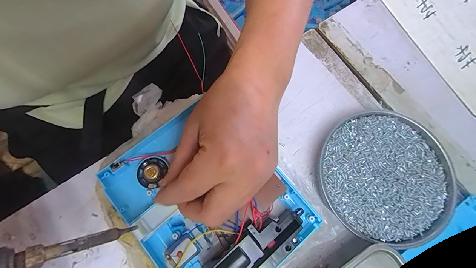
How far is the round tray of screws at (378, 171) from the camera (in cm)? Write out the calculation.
Endpoints: (318, 180), (456, 180)
Physical size ≈ 14.7 cm
Size in the image = 456 - 318 = 138 px
Focal length ≈ 230 px
Distance from the camera = focal length · physical size / size in the image = 230 · 14.7 / 138 = 24.5 cm
